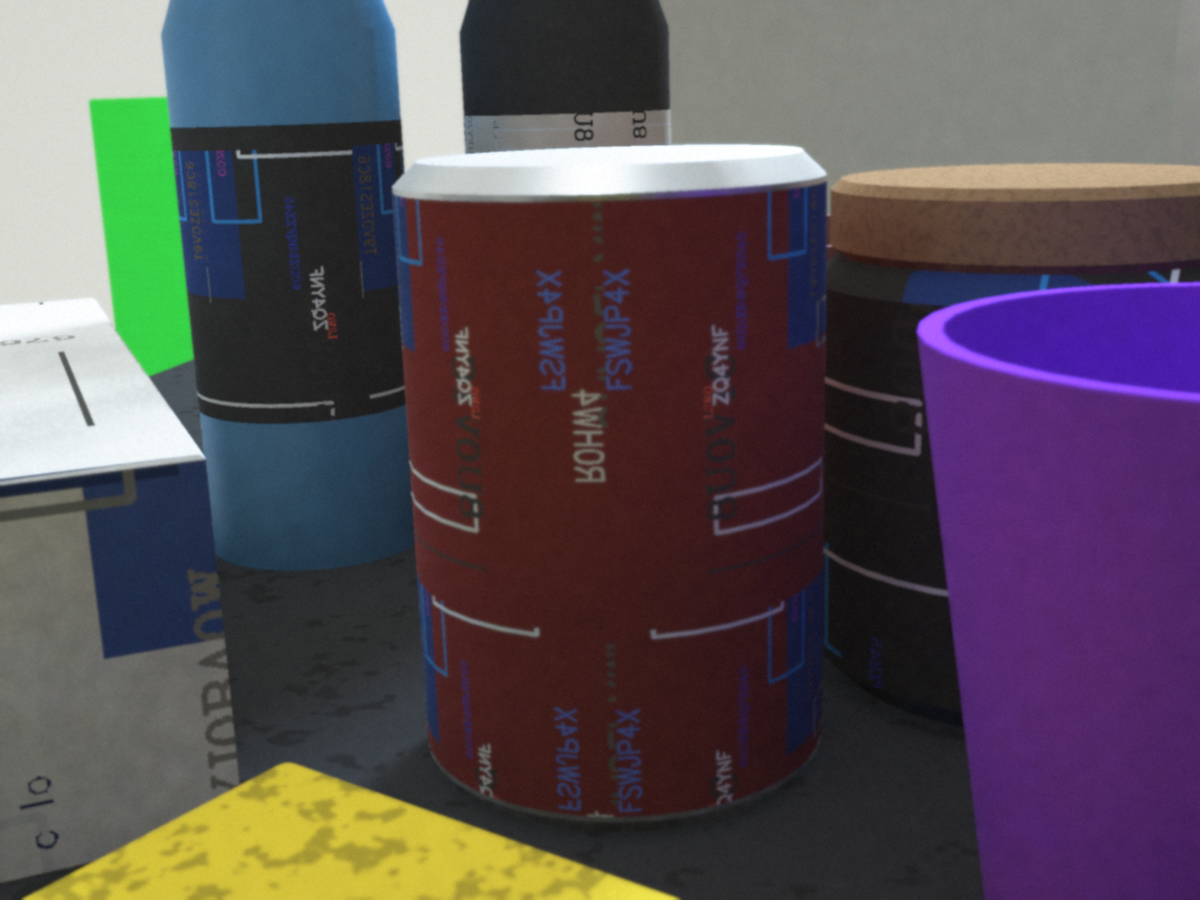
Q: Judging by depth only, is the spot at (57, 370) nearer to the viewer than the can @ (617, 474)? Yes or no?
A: No.
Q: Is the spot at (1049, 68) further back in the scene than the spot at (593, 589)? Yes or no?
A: Yes.
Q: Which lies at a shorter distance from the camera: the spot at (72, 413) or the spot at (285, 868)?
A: spot at (285, 868)
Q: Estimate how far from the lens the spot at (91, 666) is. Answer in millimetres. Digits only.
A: 223
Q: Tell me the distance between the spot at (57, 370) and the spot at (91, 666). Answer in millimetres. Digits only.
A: 98
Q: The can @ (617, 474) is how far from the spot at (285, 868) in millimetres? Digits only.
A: 81
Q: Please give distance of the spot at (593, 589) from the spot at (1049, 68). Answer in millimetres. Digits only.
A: 4075
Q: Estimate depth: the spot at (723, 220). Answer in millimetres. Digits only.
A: 210
